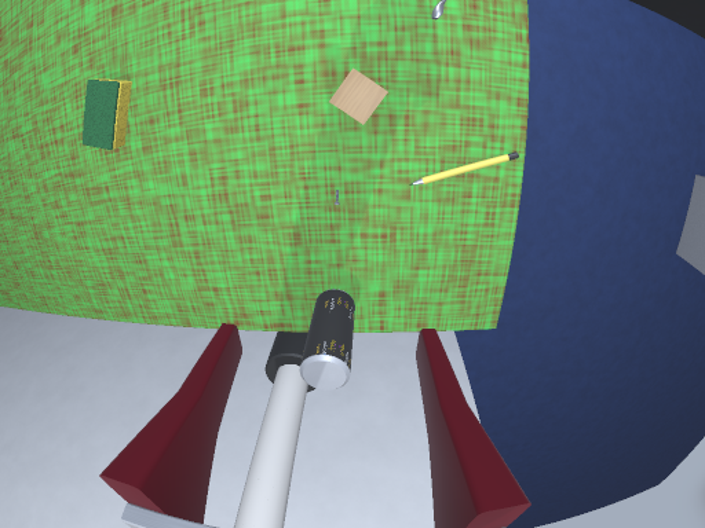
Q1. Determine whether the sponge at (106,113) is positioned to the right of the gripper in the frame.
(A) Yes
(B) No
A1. (B)

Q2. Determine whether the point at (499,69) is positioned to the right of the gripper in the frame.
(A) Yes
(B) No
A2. (A)

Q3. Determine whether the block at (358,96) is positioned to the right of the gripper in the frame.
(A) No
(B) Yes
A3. (B)

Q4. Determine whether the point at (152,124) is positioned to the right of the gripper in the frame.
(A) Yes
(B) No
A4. (B)

